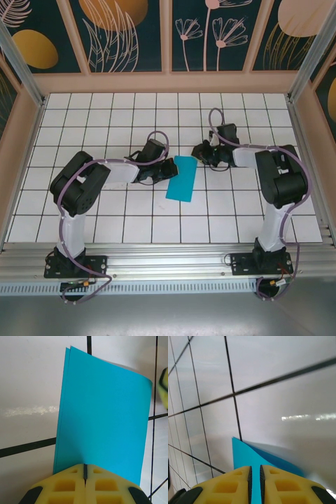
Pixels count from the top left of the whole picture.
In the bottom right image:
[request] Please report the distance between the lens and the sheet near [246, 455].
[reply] About 14.3 centimeters.
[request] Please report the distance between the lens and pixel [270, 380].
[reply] About 10.5 centimeters.
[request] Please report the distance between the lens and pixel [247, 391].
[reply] About 12.7 centimeters.
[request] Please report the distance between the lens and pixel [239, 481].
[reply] About 6.9 centimeters.
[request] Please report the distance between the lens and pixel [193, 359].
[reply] About 21.2 centimeters.
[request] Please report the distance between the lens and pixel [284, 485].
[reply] About 7.1 centimeters.
